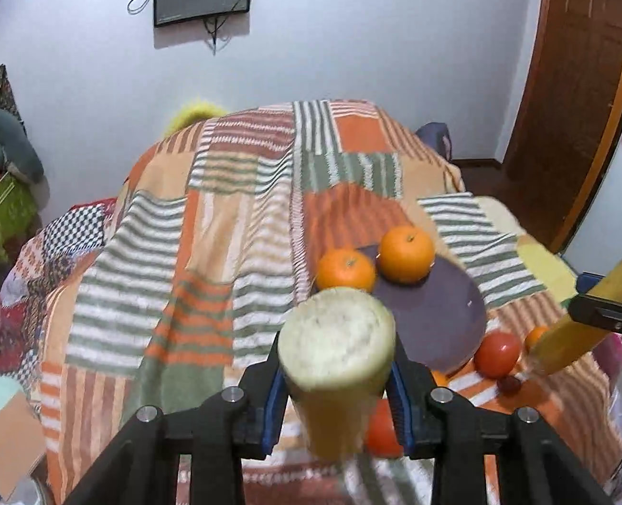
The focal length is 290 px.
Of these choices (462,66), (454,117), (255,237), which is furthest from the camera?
(454,117)

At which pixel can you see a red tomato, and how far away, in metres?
[497,353], 0.221 metres

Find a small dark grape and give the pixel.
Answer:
[509, 384]

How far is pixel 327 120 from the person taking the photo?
659 millimetres

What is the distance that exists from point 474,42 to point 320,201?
5.731 ft

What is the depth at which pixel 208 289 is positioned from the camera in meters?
0.33

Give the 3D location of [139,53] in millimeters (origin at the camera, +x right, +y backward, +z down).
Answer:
(-749, -869, -844)

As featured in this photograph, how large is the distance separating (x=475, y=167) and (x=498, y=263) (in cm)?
201.9

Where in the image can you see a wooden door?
[577, 95]

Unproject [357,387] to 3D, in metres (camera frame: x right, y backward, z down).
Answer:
(0.012, -0.073, 0.037)

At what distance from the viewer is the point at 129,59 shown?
2.848 ft

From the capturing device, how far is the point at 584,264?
0.92m

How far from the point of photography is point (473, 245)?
386 millimetres

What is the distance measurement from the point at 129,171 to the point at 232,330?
1308mm

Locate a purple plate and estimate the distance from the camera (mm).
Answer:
[439, 319], 290 mm

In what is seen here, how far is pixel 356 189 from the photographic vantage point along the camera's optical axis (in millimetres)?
472

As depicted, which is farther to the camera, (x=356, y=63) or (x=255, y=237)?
(x=356, y=63)

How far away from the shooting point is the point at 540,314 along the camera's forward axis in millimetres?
286

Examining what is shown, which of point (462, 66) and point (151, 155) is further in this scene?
point (462, 66)

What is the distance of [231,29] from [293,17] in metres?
0.27

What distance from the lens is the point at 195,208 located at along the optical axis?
43.6 cm

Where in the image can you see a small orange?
[536, 337]

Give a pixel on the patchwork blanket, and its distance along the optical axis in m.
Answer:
(156, 262), 0.353 m
